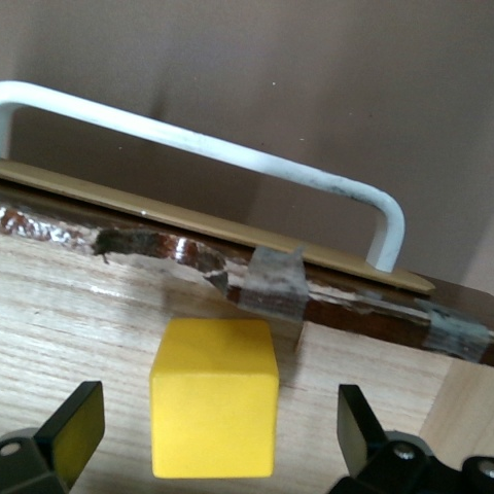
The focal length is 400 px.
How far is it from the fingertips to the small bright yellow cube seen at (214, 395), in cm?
About 1.7 cm
